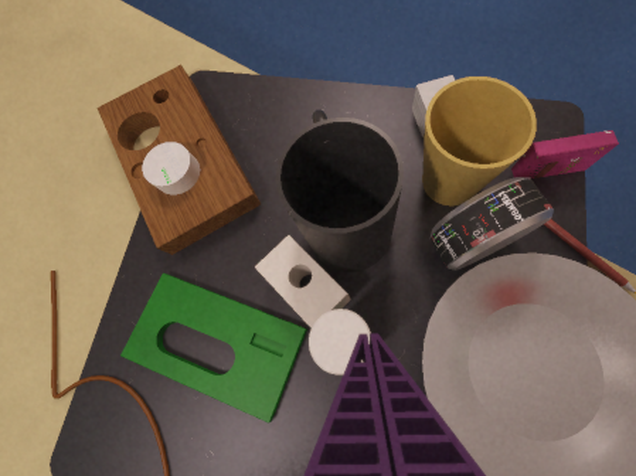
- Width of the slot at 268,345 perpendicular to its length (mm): 10
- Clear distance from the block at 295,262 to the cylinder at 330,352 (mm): 4
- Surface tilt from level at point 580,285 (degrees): 27
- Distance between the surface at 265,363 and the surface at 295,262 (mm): 89
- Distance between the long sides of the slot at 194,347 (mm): 27
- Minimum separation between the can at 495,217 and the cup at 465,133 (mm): 8
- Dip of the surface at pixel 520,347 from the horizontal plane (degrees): 0
